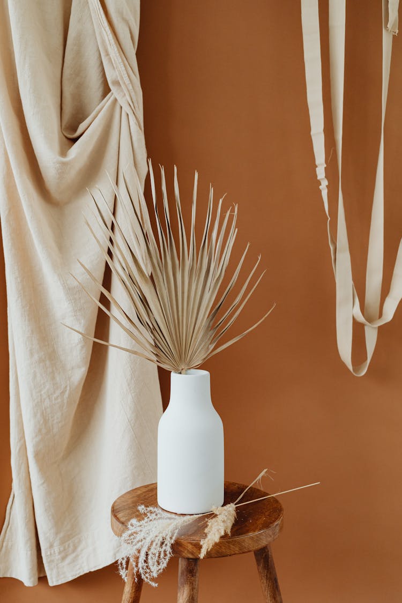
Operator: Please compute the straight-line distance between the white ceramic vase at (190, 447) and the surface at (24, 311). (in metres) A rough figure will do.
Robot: 0.47
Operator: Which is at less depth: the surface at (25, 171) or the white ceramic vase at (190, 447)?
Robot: white ceramic vase at (190, 447)
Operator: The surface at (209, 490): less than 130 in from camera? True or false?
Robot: True
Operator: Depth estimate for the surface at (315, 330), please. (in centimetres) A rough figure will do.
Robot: 181
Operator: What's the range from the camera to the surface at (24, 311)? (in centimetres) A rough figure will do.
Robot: 163
